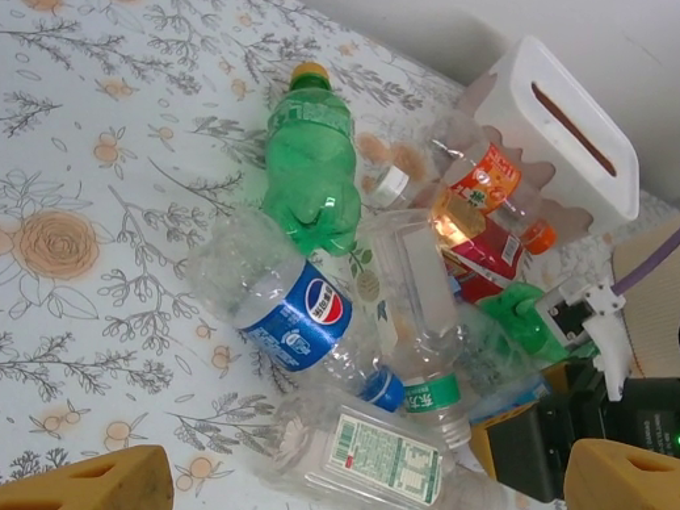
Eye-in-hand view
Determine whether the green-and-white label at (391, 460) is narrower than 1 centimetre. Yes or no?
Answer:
no
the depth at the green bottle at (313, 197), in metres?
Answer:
0.306 metres
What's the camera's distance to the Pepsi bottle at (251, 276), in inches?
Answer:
10.6 inches
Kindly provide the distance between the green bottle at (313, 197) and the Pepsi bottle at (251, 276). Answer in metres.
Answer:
0.066 metres
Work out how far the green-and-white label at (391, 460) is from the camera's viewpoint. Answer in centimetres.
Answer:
28.1 centimetres
